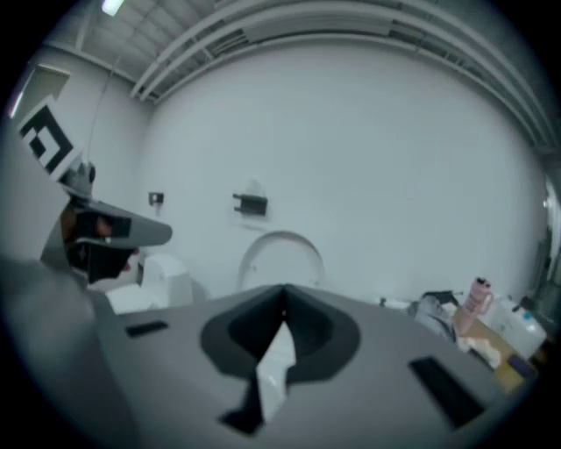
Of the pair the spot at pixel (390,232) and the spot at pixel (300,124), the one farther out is the spot at pixel (300,124).
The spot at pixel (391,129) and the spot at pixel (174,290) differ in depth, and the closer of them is the spot at pixel (391,129).
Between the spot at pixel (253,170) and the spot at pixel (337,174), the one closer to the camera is the spot at pixel (337,174).
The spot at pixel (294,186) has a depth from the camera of 680 mm.
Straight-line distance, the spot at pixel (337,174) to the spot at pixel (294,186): 229 mm.
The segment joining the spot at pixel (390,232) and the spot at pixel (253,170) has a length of 817 mm.
